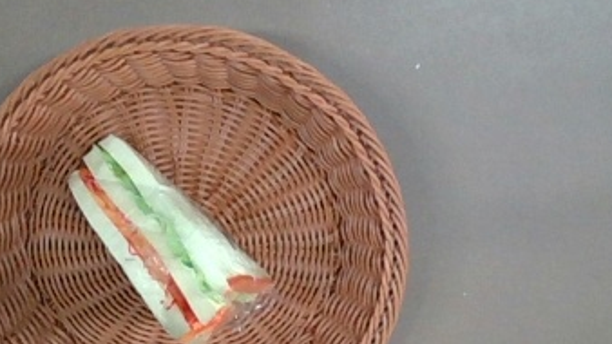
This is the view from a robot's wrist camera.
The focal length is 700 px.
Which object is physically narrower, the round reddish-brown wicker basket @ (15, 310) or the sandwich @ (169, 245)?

The sandwich.

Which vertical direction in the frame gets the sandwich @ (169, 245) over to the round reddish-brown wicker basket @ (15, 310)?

Down.

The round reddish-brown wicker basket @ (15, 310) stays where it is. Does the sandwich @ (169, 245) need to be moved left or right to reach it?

Left.

